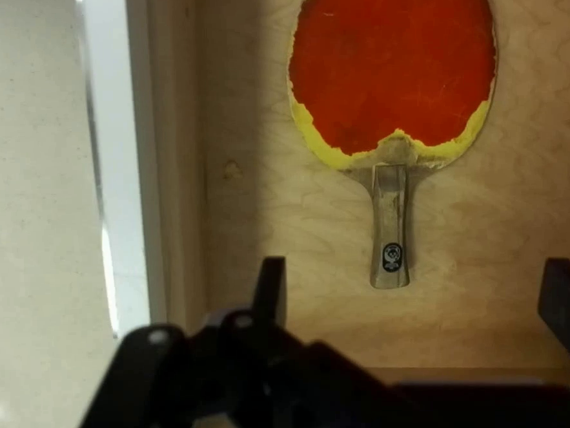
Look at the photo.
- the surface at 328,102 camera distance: 33.2 cm.
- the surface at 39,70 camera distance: 33.8 cm.
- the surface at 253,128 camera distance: 35.3 cm.
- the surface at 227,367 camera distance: 11.4 cm.
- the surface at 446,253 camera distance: 39.0 cm.
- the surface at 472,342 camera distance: 42.0 cm.
